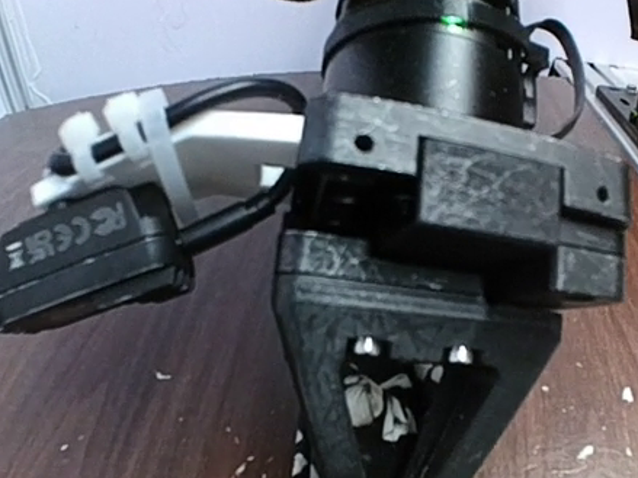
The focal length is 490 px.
distant one of point [448, 371], point [228, 48]: point [228, 48]
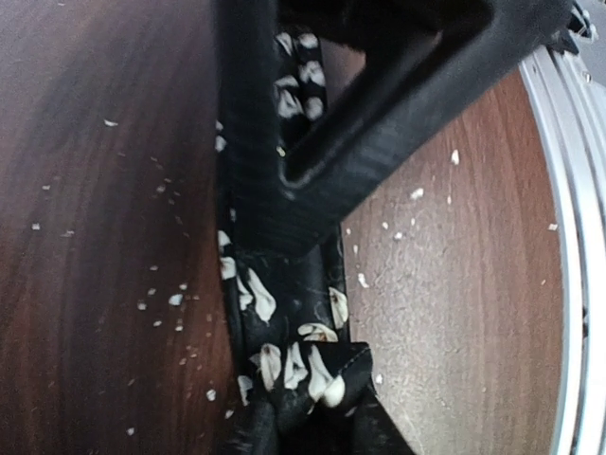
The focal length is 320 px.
distant one of point [86, 292], point [363, 372]: point [86, 292]
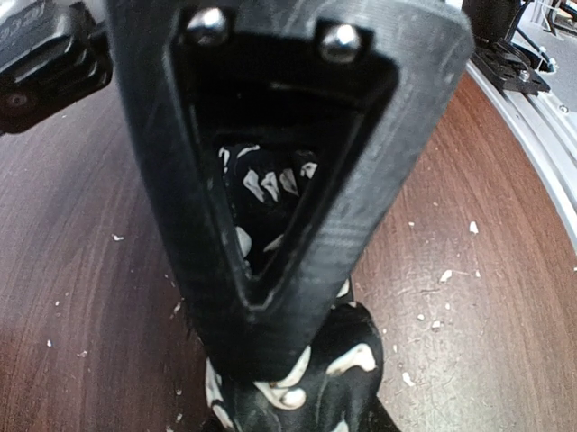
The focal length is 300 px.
distant one of point [212, 31], point [106, 386]: point [106, 386]
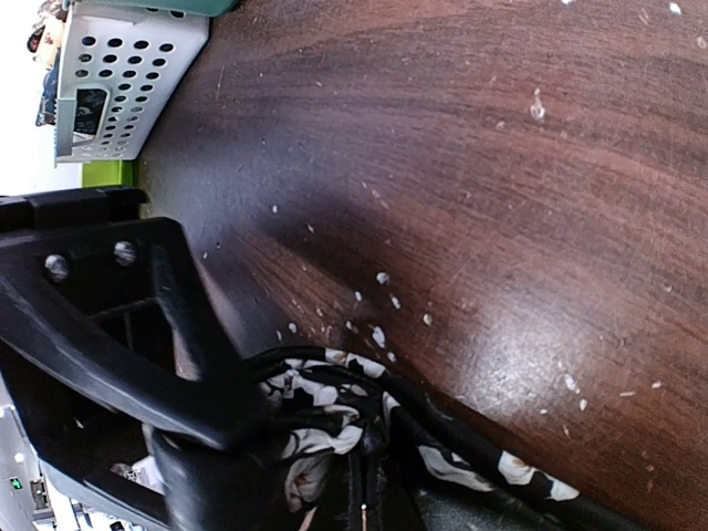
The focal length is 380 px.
distant one of point [599, 62], point [201, 122]: point [201, 122]
